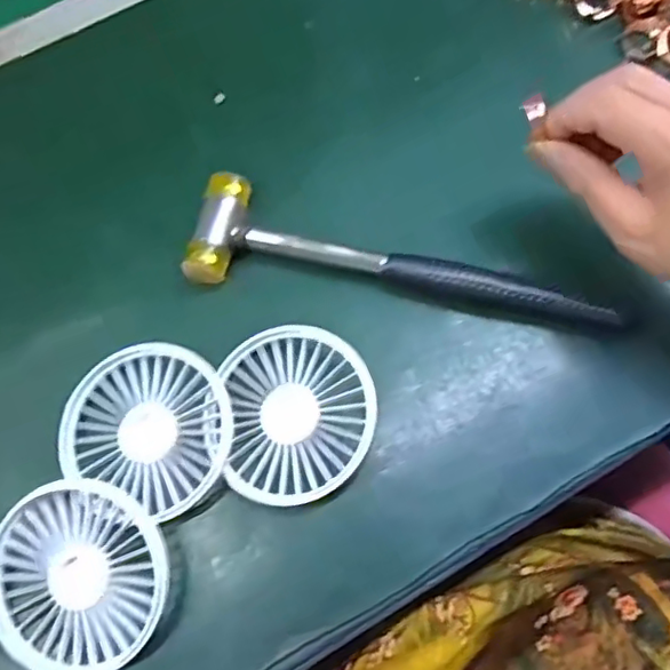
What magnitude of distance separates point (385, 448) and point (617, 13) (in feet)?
1.040

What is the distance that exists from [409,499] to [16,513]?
0.196m

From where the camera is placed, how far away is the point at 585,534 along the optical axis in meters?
0.417

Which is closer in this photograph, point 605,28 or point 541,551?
point 541,551

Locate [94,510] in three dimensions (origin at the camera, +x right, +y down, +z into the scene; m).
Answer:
(-0.116, 0.085, 0.324)

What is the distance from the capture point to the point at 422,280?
0.367 meters

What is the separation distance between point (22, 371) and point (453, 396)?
0.240 metres

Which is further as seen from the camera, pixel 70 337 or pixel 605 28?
pixel 605 28

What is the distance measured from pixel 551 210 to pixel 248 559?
0.252 meters

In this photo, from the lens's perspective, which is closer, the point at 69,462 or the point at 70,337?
the point at 69,462

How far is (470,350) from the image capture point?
14.47 inches

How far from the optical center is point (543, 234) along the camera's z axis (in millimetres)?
387

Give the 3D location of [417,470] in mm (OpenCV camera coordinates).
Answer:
(44, 72, 355)

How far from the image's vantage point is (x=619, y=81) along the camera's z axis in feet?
0.984

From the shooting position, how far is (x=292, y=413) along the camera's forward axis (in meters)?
0.346

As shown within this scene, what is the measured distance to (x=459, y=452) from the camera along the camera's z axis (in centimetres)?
35.4

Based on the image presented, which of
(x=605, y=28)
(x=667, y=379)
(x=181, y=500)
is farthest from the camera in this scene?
(x=605, y=28)

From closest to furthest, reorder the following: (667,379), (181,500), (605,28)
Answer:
(181,500) < (667,379) < (605,28)

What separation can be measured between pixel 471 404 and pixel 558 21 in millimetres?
266

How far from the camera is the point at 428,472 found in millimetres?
355

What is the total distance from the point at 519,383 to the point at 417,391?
0.178 ft

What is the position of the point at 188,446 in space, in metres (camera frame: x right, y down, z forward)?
(-0.075, 0.057, 0.342)

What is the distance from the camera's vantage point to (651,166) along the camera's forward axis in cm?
29.4
